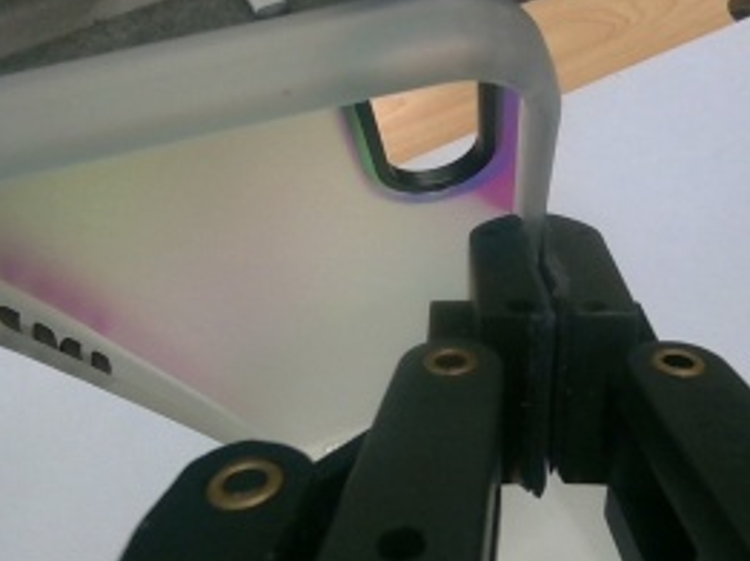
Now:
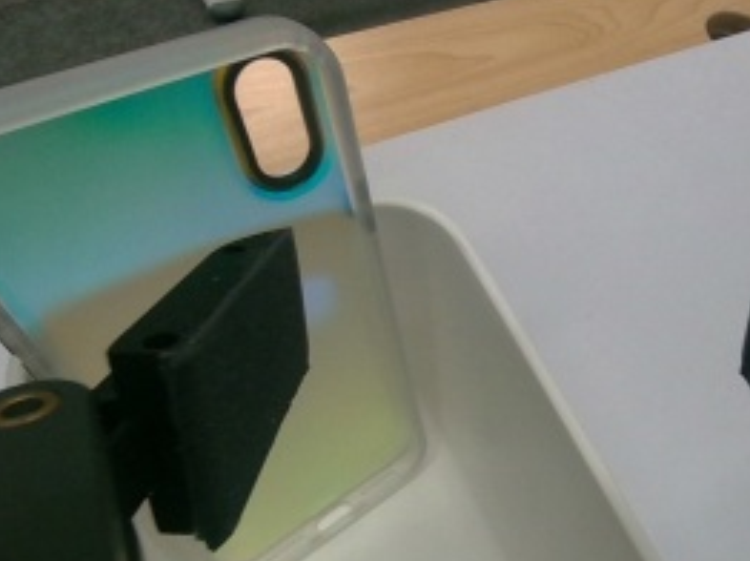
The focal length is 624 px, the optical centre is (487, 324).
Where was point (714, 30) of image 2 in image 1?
[738, 7]
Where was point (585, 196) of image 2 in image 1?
[617, 184]
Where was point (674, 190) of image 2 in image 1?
[698, 171]
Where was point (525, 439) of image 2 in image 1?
hidden
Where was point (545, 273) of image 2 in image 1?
hidden
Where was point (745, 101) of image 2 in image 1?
out of view
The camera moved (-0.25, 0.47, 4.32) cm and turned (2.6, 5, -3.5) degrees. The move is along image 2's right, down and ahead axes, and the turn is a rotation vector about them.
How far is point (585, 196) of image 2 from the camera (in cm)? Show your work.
Same point in image 1: (617, 184)
Lens distortion: small
Corrected for the turn = (617, 184) rotated by (-2.6, -5, 3.5) degrees = (567, 222)
Parallax in y = 222 - 196 = 26 px
Pixels from centre = 222 - 324 = -102 px
Depth = (focal length * move down - pixels from centre * move ahead) / parallax = (624 * 0.47 - (-102) * 4.32) / 26 = (293.28 - (-440.64)) / 26 = 733.92 / 26 = 28.2 cm
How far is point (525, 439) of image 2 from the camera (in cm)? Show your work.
Same point in image 1: hidden, so can't triangulate
Depth: about 15.2 cm
